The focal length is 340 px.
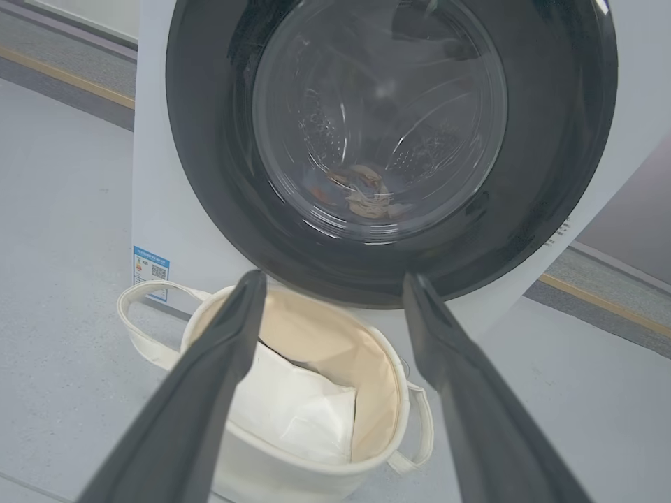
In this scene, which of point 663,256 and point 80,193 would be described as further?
point 663,256

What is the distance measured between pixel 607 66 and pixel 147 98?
0.517 metres

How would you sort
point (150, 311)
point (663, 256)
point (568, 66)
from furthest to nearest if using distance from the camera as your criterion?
point (663, 256) > point (150, 311) > point (568, 66)

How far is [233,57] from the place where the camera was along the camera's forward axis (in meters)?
0.387

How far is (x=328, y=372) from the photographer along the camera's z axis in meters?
0.611

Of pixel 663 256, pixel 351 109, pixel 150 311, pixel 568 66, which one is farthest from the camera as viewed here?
pixel 663 256

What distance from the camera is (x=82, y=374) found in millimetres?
557

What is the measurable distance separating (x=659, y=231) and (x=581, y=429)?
1042mm

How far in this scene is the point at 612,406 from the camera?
0.924 meters

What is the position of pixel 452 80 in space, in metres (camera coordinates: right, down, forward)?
(0.134, -0.197, 0.385)

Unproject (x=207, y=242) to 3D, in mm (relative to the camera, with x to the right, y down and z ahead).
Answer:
(-207, -14, 563)

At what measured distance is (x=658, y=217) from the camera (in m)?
1.313

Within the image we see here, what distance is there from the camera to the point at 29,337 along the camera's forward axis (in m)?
0.574

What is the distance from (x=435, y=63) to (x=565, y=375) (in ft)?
3.205

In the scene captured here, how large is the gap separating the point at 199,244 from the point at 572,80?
1.776 feet

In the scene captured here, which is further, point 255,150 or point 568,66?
point 255,150

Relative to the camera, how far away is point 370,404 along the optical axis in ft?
1.739

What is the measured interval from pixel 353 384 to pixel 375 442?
0.521 feet

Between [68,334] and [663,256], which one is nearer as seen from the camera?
[68,334]

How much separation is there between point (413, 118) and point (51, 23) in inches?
68.79

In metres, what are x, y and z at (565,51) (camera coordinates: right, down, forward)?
(0.214, -0.187, 0.303)

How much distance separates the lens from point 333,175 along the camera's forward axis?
1.637 ft

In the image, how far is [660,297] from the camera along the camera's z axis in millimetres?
1359
